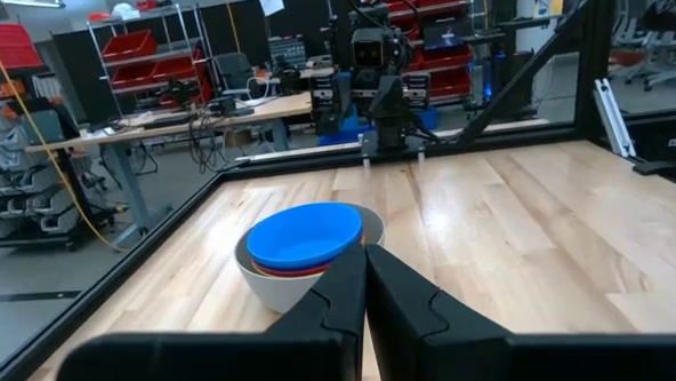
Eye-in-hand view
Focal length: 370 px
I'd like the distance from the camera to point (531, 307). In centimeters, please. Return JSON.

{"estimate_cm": 32.5}

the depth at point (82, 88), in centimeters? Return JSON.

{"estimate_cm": 461.1}

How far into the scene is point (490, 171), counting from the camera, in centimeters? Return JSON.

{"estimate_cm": 62.9}

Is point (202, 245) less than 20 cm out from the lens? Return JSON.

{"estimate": false}

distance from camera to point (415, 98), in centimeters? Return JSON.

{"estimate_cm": 56.6}

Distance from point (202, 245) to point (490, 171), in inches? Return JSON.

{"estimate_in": 18.8}

